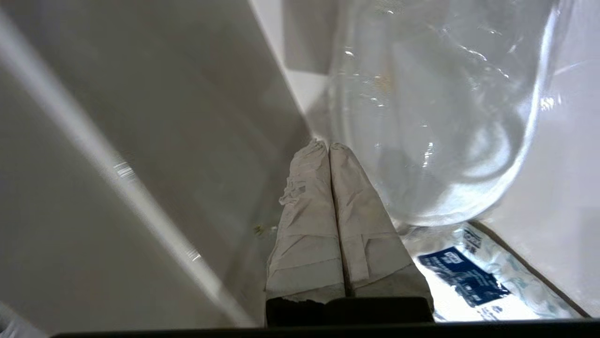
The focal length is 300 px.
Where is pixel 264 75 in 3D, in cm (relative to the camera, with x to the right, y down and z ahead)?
(-2.7, -6.7, 21.4)

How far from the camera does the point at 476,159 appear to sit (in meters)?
0.195

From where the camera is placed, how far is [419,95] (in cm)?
18.5

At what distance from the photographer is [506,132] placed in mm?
182

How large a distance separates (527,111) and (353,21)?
11.5 cm

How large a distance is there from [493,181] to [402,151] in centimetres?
6.1

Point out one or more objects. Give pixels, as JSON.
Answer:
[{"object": "slipper pack", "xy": [464, 274]}]

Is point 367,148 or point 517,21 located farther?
point 367,148

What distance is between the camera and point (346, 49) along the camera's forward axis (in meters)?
0.187

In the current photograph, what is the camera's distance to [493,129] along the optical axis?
0.183 metres

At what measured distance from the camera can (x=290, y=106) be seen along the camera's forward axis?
22.5 cm

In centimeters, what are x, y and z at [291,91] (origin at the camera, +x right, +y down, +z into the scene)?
(-0.8, -5.8, 22.3)

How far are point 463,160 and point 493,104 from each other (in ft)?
0.129

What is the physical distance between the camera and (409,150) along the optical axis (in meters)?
0.204

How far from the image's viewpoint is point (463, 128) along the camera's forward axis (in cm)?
18.8

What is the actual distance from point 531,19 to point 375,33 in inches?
3.08
